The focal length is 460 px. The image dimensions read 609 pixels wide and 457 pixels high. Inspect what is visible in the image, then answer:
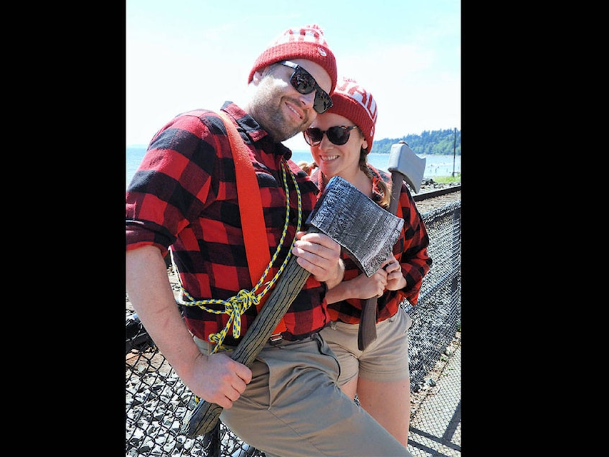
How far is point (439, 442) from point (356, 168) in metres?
2.49

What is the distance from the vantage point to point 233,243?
1.51m

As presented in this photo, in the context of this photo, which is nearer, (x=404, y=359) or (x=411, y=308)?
(x=404, y=359)

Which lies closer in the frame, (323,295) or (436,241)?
(323,295)

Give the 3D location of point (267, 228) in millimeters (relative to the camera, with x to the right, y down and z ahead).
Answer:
(-127, -1, 1566)

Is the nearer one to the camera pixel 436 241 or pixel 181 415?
pixel 181 415

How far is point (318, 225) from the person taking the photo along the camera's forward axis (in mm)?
1632

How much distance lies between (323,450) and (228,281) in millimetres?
625

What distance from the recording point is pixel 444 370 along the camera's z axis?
16.4 ft

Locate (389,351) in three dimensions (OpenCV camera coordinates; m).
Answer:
(0.47, 0.68, 2.53)

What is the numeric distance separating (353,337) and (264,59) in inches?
57.1

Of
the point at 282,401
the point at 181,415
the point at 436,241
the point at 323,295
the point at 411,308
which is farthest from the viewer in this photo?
the point at 436,241

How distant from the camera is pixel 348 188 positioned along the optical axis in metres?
1.69

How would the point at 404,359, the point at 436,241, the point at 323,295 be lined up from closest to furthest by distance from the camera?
the point at 323,295
the point at 404,359
the point at 436,241

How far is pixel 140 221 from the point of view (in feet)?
4.19

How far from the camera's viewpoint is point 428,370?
4.88 meters

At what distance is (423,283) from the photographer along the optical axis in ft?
17.4

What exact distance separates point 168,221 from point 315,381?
0.74 metres

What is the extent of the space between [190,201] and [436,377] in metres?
4.18

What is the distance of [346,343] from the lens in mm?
2403

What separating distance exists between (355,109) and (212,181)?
122cm

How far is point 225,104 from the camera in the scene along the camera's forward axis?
1.78m

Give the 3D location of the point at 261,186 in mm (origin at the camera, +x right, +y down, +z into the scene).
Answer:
(-145, -144, 1546)
